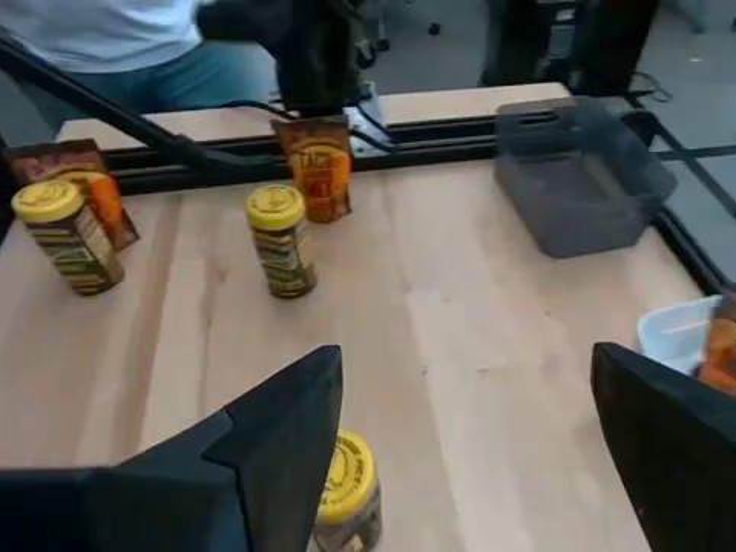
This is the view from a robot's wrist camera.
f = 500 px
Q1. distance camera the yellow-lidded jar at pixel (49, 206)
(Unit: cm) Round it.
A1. I'd estimate 41 cm.

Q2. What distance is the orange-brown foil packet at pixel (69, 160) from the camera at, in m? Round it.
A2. It's roughly 0.46 m from the lens.

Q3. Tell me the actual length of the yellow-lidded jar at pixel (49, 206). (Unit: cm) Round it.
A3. It comes to about 11 cm.

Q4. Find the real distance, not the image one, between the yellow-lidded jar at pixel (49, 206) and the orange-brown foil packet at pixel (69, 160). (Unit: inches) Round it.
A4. Around 3 in, point to point.

